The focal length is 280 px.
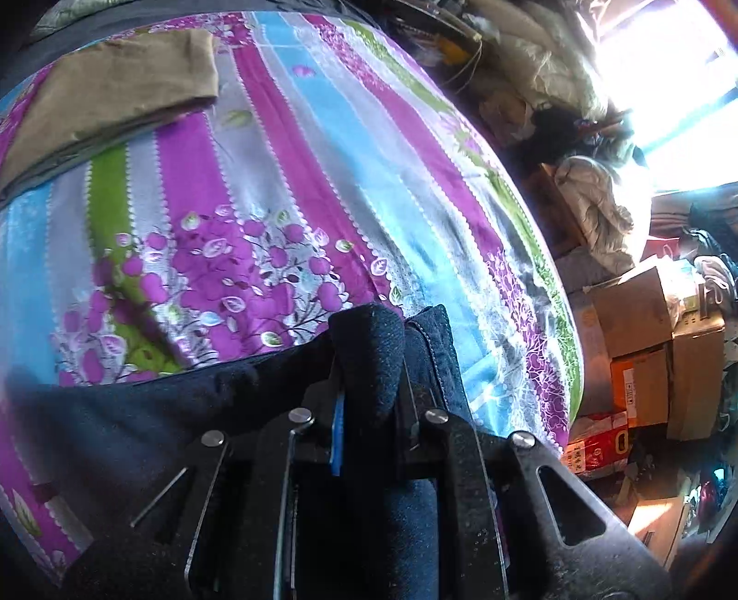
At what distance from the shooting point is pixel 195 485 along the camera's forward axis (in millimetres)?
45

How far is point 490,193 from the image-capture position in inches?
14.32

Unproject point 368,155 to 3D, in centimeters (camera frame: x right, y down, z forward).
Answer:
(0.7, -14.8, 27.9)

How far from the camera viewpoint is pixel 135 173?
182 mm

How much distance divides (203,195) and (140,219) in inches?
2.47

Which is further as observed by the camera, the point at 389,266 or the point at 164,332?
the point at 389,266

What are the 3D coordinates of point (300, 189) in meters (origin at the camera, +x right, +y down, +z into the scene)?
(-0.058, -0.097, 0.248)

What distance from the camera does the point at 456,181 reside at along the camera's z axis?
33.4 cm

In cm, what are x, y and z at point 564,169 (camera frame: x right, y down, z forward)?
(73.6, -45.0, 75.7)

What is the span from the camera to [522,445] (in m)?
0.059

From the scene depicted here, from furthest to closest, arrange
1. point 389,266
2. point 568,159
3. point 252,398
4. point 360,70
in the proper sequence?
point 568,159
point 360,70
point 389,266
point 252,398

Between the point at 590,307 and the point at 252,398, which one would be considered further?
the point at 590,307

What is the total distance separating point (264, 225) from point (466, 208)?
241mm

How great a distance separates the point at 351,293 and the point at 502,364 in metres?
0.204

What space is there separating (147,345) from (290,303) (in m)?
0.123

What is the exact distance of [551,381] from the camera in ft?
1.066

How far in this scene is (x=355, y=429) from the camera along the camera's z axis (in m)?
0.090

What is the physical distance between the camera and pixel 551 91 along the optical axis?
716mm

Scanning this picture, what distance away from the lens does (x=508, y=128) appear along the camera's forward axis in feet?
3.145

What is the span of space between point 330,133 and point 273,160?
7.5 cm

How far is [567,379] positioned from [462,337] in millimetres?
247

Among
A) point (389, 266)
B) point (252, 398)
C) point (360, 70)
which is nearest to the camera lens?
point (252, 398)
